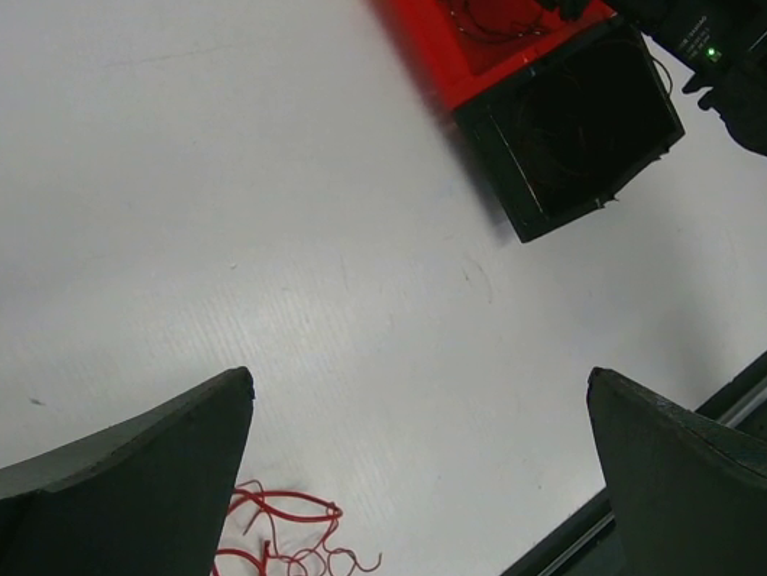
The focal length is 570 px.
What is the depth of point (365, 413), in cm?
41.1
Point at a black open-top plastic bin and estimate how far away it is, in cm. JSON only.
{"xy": [568, 129], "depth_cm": 52.4}
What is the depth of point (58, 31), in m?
0.330
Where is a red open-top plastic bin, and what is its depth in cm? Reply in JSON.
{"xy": [465, 64], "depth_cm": 43.0}
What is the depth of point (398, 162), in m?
0.439
